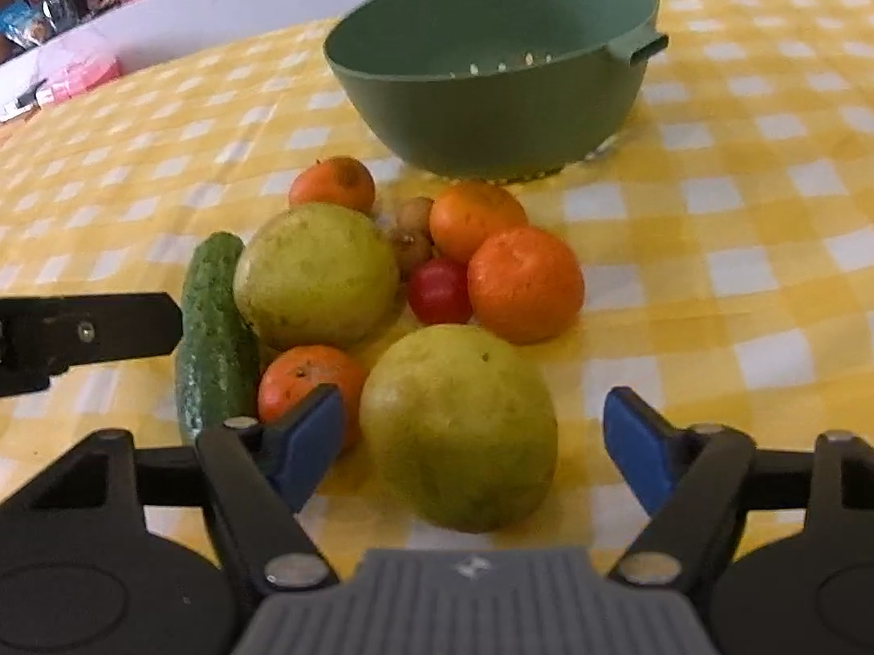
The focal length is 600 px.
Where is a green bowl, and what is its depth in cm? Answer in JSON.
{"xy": [565, 67], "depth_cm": 25.9}
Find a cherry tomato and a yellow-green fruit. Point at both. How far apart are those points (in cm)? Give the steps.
Cherry tomato: at (441, 284), depth ≈ 25.4 cm
Yellow-green fruit: at (458, 415), depth ≈ 16.2 cm
Gap across the image ≈ 3.3 cm
Depth gap = 25.4 - 16.2 = 9.2 cm
Distance = √(gap across the image² + depth gap²) = √(3.3² + 9.2²) = 9.8 cm
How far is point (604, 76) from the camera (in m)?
0.272
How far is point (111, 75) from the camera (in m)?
1.759
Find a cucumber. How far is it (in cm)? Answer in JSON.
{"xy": [217, 357], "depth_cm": 22.4}
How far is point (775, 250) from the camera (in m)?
0.259
